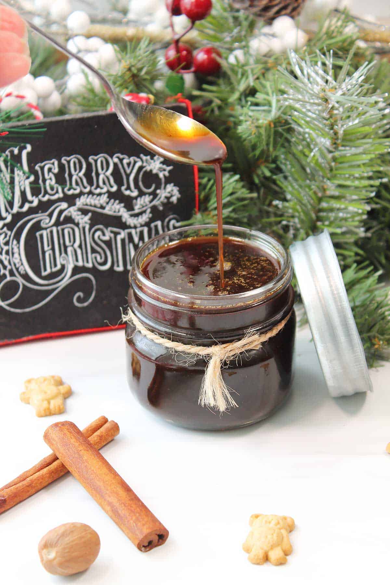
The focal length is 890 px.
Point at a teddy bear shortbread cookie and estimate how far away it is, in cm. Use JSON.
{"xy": [269, 539], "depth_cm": 35.7}
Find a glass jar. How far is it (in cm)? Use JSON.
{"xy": [208, 329], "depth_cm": 39.5}
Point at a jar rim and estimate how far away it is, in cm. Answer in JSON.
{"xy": [214, 299], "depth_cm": 39.0}
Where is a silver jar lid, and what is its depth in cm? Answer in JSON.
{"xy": [330, 316], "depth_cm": 41.4}
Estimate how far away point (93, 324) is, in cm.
50.4
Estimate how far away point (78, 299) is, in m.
0.497
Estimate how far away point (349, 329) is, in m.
0.412
